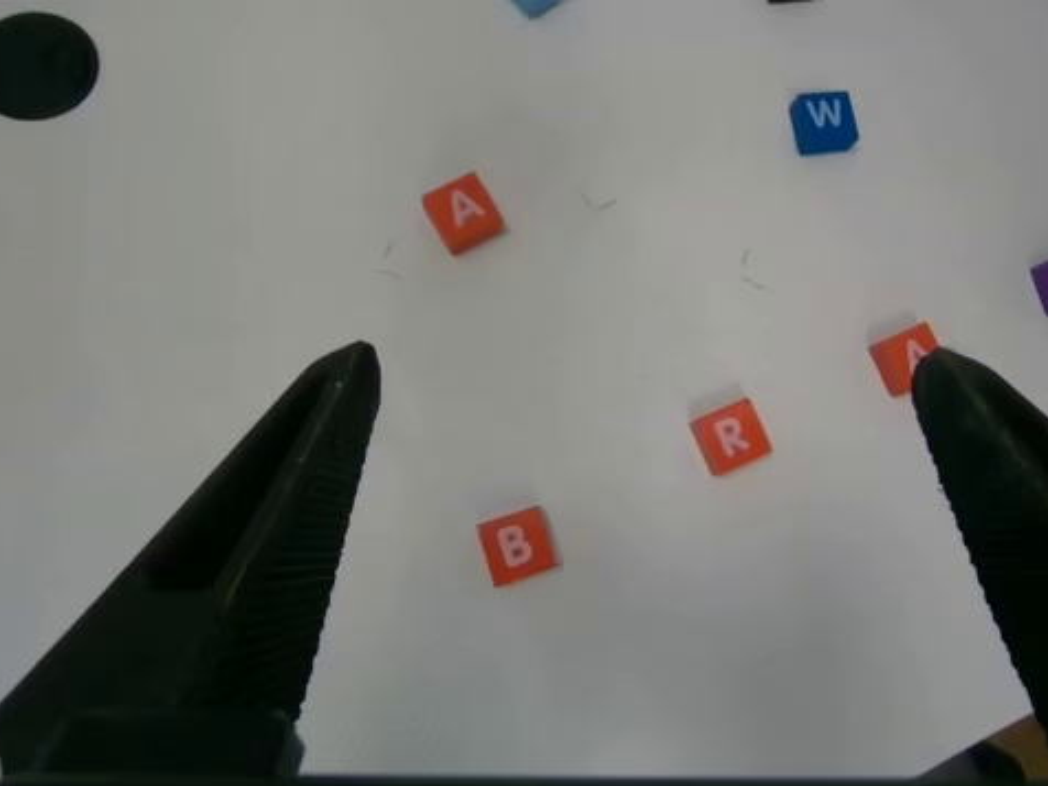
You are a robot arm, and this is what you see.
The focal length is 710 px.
Prompt: will need to grip the block at column 459, row 205, how wide is it
Report lengths in cm. Roughly is fine.
Response: 3cm

